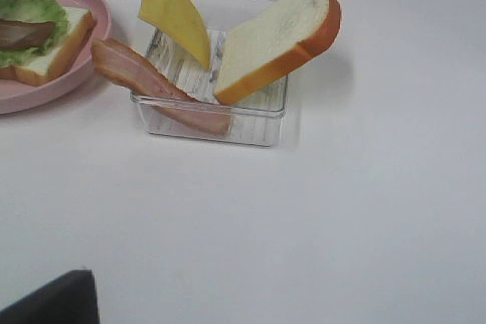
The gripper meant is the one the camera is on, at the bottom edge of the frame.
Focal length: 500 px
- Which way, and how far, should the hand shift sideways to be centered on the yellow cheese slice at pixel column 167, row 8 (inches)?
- It's 4.9 in to the left.
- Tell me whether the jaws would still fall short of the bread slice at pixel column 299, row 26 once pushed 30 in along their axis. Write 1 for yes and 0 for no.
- 0
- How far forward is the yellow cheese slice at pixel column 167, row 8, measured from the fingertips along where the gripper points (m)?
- Roughly 0.419 m.
